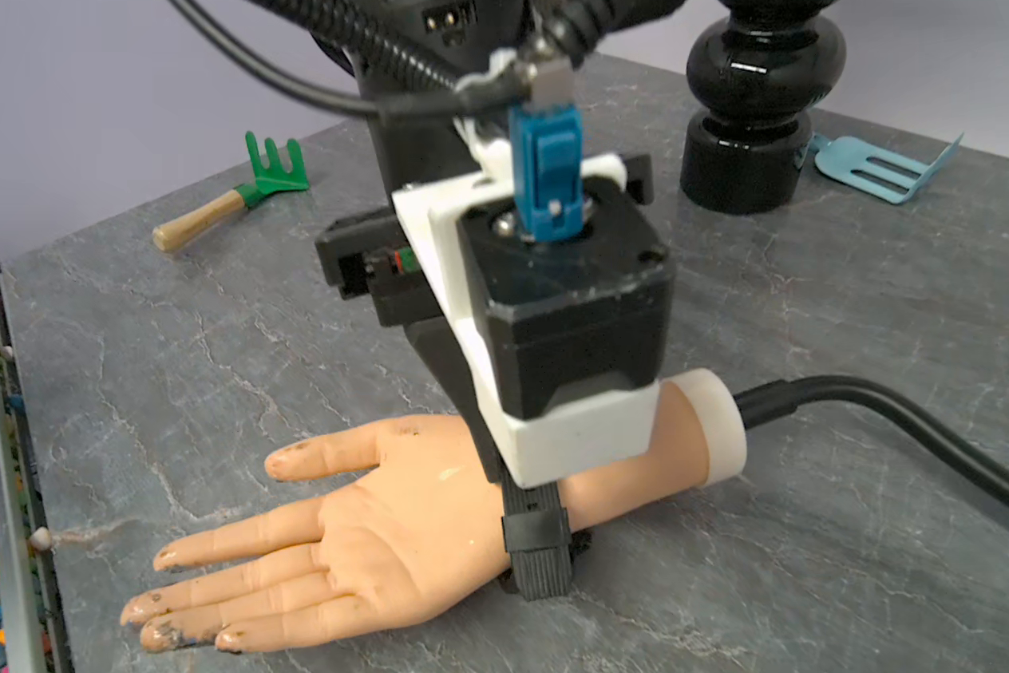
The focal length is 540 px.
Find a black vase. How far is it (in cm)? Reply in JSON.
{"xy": [769, 57], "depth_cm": 35.7}
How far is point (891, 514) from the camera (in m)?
0.249
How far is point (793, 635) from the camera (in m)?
0.220
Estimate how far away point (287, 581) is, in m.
0.210
